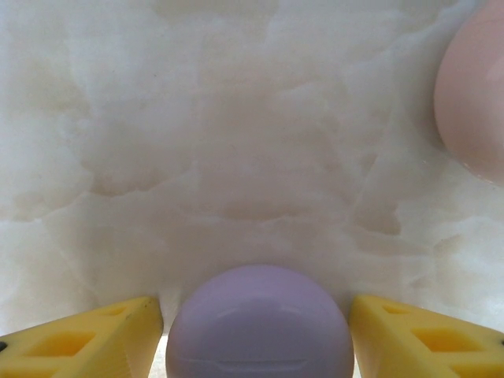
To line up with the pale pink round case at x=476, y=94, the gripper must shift right.
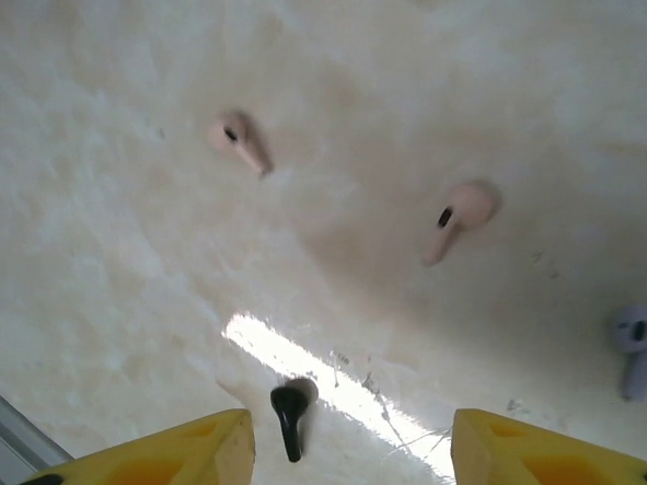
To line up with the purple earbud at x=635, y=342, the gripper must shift right.
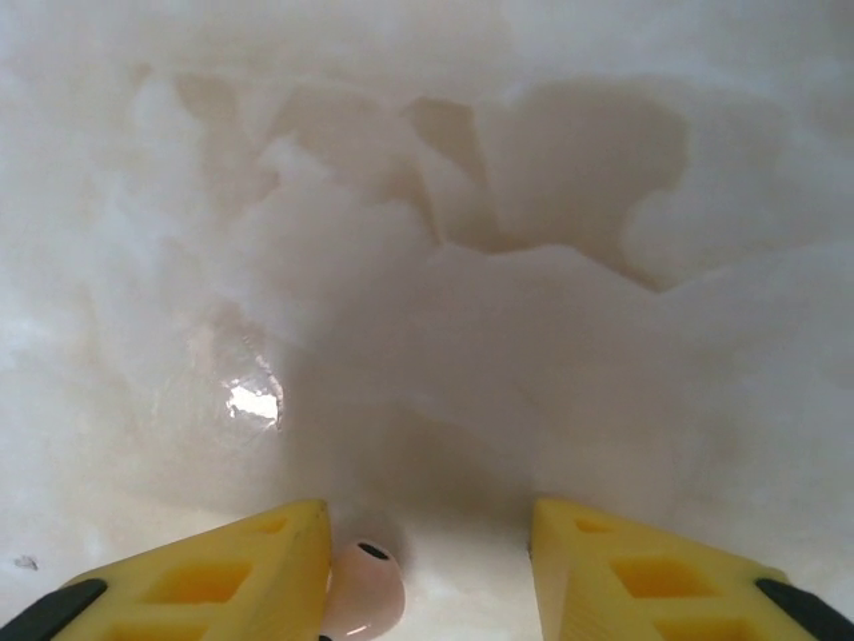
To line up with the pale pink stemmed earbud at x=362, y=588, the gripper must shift left.
